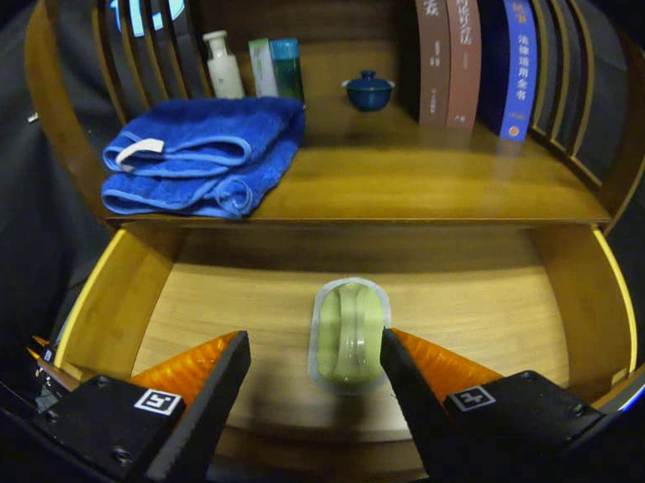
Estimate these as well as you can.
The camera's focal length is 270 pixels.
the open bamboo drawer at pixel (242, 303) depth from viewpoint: 28.4 centimetres
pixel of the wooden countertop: (409, 177)
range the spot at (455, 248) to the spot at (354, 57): 38.1 centimetres
